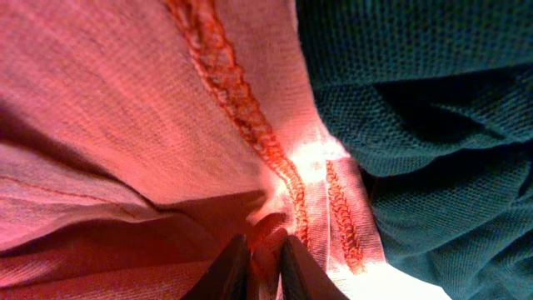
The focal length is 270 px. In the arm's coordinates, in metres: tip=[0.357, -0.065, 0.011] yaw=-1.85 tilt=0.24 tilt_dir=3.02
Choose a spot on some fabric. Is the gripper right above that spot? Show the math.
Fabric: at (420, 63)
Spot straight below the gripper: (263, 248)
Offset right in the image ≈ 0.022 m
Offset up in the image ≈ 0.072 m
Image right, in the arm's axes = (cos(yaw), sin(yaw)) = (cos(-1.85), sin(-1.85)) = (-0.276, -0.961)
Image up, in the arm's axes = (-sin(yaw), cos(yaw)) = (0.961, -0.276)
Move = offset right · image right + offset up · image up = 0.022 · (-0.276, -0.961) + 0.072 · (0.961, -0.276) = (0.063, -0.041) m
Goal = tip + move = (0.357, -0.065) + (0.063, -0.041) = (0.420, -0.106) m
Length of the move = √(0.063² + (-0.041)²) = 0.075 m
Lined up (within 0.02 m)? 0.075 ≥ 0.02, so no
